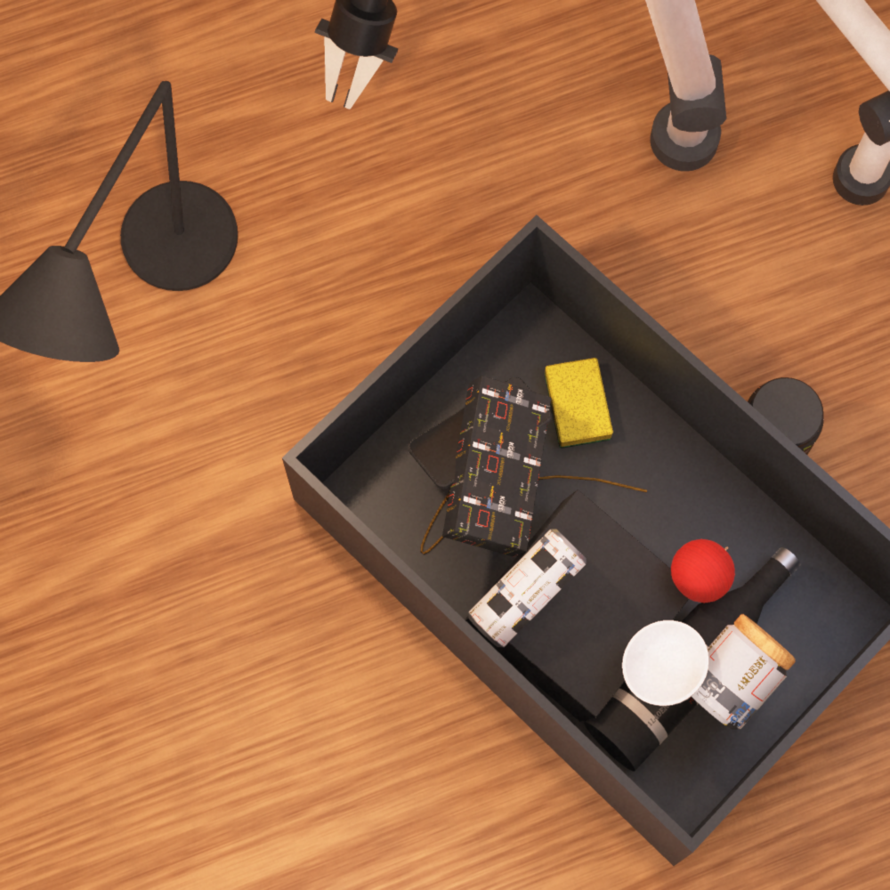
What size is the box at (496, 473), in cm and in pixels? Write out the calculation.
Actual span: about 18.6 cm
Edge pixels: (483, 547), (512, 385)
Span in the image = sqrt((512 - 483)^2 + (547 - 385)^2) = 165 px
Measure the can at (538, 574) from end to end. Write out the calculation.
Actual span: about 13.3 cm
Edge pixels: (482, 633), (570, 543)
Span in the image = sqrt((570 - 482)^2 + (633 - 543)^2) = 126 px
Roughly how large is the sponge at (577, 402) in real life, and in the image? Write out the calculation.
Actual span: about 9.9 cm
Edge pixels: (570, 363), (586, 443)
Span in the image = sqrt((586 - 570)^2 + (443 - 363)^2) = 82 px
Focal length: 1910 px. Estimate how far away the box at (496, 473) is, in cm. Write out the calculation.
Depth = focal length * actual span / span in the image = 1910 * 18.6 / 165 = 215.3 cm
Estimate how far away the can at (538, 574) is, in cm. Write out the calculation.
Depth = focal length * actual span / span in the image = 1910 * 13.3 / 126 = 201.6 cm
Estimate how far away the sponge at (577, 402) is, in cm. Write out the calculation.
Depth = focal length * actual span / span in the image = 1910 * 9.9 / 82 = 230.6 cm
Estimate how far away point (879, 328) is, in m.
2.295
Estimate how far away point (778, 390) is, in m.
2.165
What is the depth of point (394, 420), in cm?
225.8
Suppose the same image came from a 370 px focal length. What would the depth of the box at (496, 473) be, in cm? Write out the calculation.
Depth = focal length * actual span / span in the image = 370 * 18.6 / 165 = 41.7 cm
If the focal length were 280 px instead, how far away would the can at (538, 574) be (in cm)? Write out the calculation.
Depth = focal length * actual span / span in the image = 280 * 13.3 / 126 = 29.6 cm
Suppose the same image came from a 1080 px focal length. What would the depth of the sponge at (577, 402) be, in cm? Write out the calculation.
Depth = focal length * actual span / span in the image = 1080 * 9.9 / 82 = 130.4 cm
